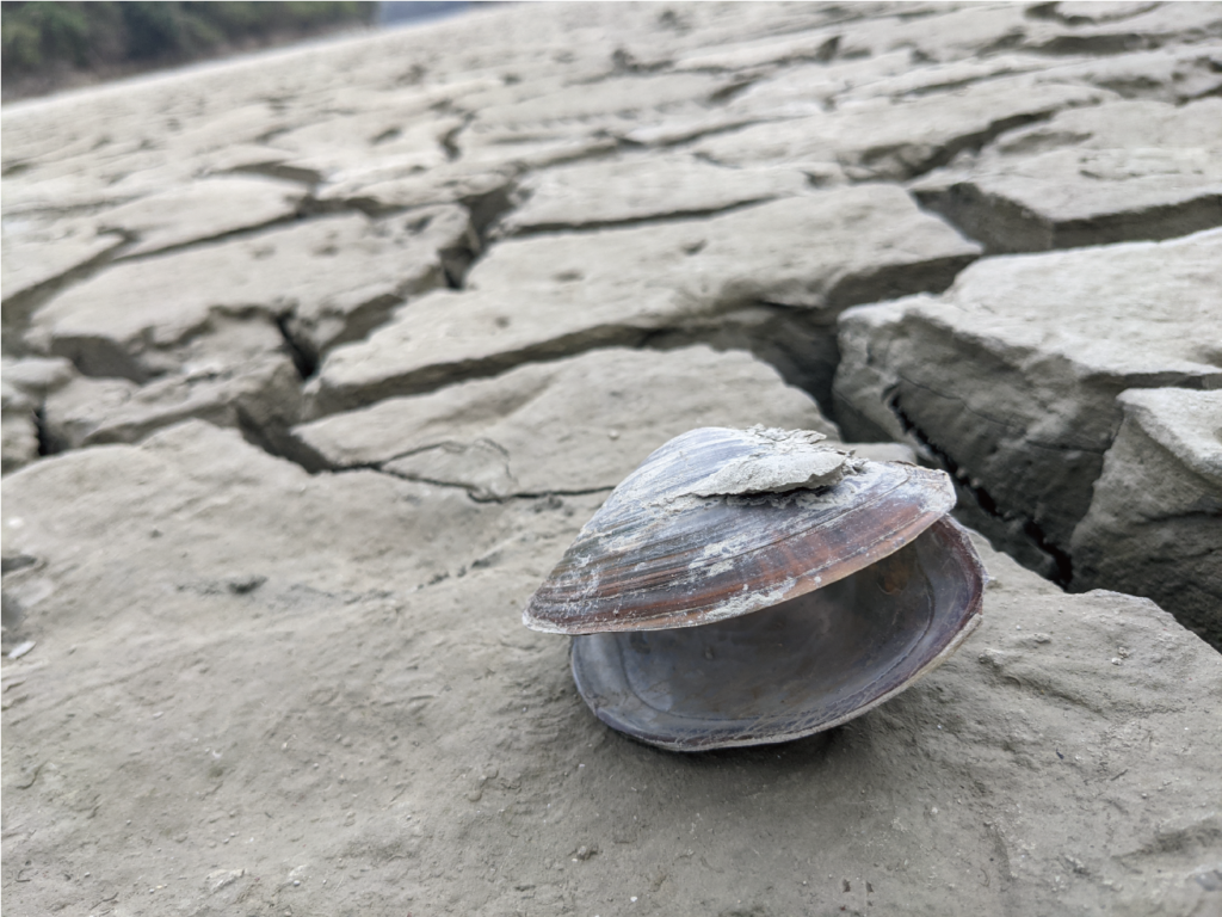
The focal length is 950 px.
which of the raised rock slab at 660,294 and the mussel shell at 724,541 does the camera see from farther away My answer is the raised rock slab.
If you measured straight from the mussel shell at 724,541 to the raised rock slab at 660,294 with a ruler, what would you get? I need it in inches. Best guess: 8.7 inches.
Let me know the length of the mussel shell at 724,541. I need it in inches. Around 3.4 inches, longest side.
